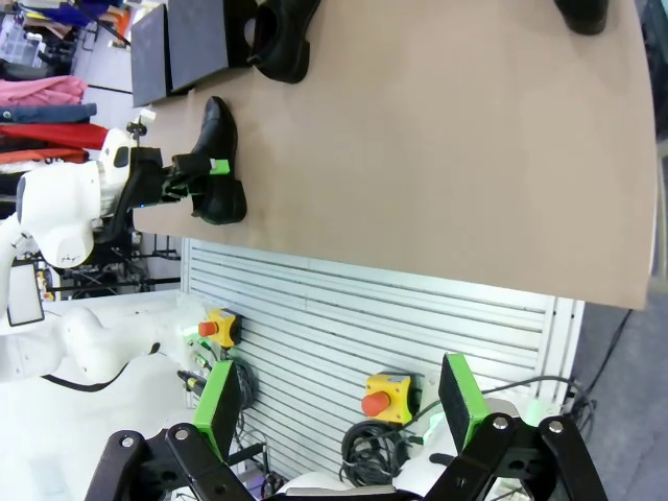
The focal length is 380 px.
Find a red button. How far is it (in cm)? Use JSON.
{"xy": [374, 402], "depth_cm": 59.3}
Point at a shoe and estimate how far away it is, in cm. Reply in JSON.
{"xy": [282, 47], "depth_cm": 53.0}
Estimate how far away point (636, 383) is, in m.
0.958
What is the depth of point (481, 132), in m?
0.424
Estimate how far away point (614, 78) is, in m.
0.312
